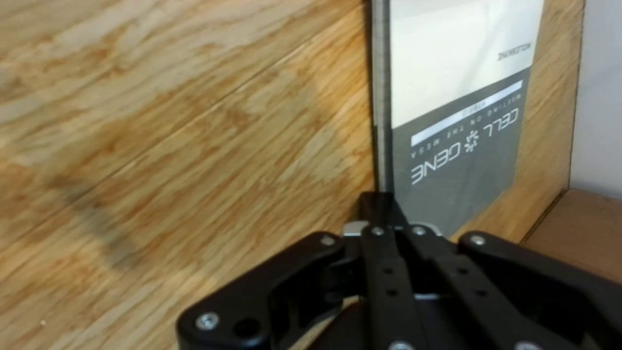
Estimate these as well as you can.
1. What is the distance between the camera and pixel [193, 314] in mm? Answer in JSON.
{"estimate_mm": 87}
2. Let me know the depth of pixel [426, 251]. I need it in mm. Answer in JSON.
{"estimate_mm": 113}
3. What's the range from the camera to pixel [463, 273] in mm? Answer in JSON.
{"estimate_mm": 96}
4. Of pixel [359, 203] and pixel [219, 199], which sits deeper in the scene? Answer in JSON.
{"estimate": "pixel [359, 203]"}
5. Is pixel [265, 82] more than 50 millimeters from where the picture was taken? Answer in JSON.
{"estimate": true}
6. how far away is pixel [193, 240] from the camera in this shot
I need it in mm. Answer in JSON.
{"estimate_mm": 119}
